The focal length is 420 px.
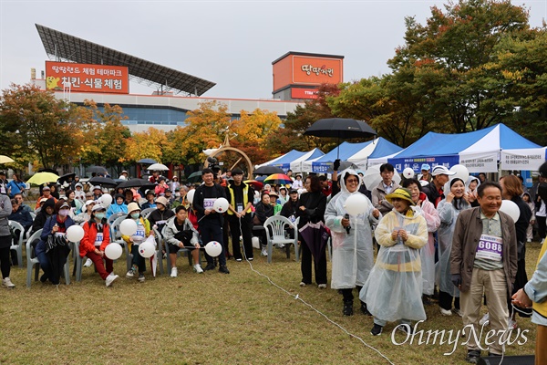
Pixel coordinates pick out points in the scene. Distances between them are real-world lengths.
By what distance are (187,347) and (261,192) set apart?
24.6 feet

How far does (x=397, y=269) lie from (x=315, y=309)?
4.83ft

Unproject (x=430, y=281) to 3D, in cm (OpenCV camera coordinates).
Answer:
(189, 119, 507)

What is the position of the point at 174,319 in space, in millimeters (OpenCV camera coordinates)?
(-1165, 1616, 4957)

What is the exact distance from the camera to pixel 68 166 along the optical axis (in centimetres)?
3838

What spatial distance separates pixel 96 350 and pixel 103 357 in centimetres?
20

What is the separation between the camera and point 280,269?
7695 mm

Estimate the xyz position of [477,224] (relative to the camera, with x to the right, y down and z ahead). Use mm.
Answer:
(1808, 368, 3736)

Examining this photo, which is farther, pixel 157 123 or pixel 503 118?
pixel 157 123

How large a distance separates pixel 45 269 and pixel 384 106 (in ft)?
59.3

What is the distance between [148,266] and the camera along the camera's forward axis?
8.05 m

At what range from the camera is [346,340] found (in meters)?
4.25

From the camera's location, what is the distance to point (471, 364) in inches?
144

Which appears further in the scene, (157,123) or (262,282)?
(157,123)

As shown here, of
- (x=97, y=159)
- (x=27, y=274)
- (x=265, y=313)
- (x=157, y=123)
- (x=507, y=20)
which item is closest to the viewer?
(x=265, y=313)

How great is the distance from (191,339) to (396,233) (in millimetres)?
2338

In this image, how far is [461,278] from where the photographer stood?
3.77 m

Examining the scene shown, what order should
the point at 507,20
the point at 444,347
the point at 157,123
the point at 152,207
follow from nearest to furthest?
the point at 444,347 < the point at 152,207 < the point at 507,20 < the point at 157,123

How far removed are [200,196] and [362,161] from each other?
30.4ft

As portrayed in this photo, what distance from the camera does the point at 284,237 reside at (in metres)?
8.79

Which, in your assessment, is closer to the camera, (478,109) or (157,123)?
(478,109)

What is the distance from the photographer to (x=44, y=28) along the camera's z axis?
47.0 metres

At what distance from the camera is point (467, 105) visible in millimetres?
17688
